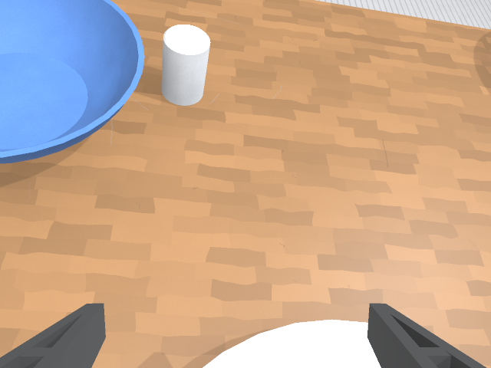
Q: Is the cylinder seen at <184, 64> leftward or rightward of the gripper?
A: left
Q: Do we move right or left to line up with the bowl seen at <62, 72>?
A: left
Q: Which way should you move, and how far in each direction, so you point directly at the spot at pixel <379, 148> (inches)?
A: right 3.5 inches and up 1.0 inches
Q: Give me the range from the camera to the bowl seen at <62, 72>. Use inches.
A: around 10.0 inches
Q: The spot at pixel <133, 274> right of the gripper?
A: no
Q: Give the along-axis distance from the fingertip plane to the cylinder seen at <184, 64>. Use inches.
A: around 5.5 inches
